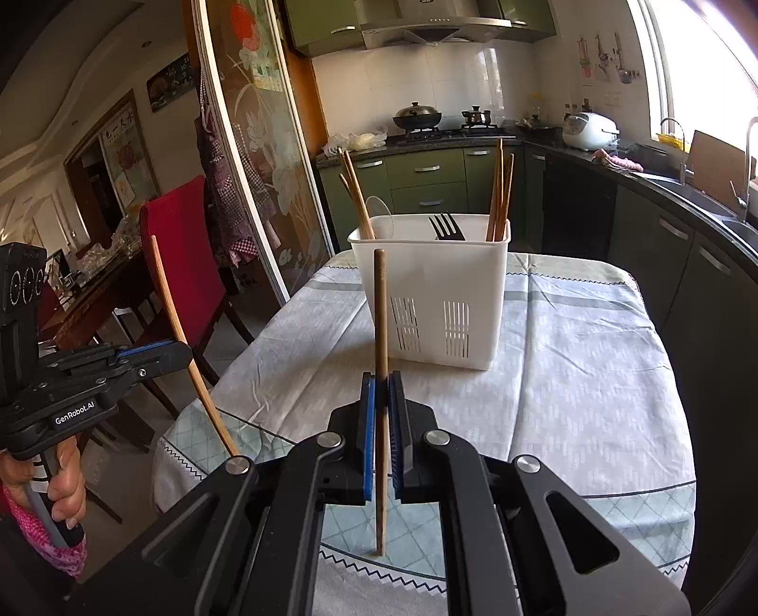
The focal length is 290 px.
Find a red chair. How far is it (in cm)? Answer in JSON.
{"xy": [179, 256], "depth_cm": 89.2}
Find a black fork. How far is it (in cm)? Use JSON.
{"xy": [448, 228], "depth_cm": 27.9}
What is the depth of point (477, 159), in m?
1.523
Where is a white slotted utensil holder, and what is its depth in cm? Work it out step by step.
Pixel: (441, 294)
Edge pixels: (361, 286), (504, 293)
Span in the image = √((504 − 361)² + (293 − 286)²) = 143 px
Real span ≈ 13.9 cm
Distance from the camera = focal length × real span ÷ span in the image = 290 × 13.9 ÷ 143 = 28.2 cm
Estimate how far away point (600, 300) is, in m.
0.354
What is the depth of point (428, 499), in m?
0.062
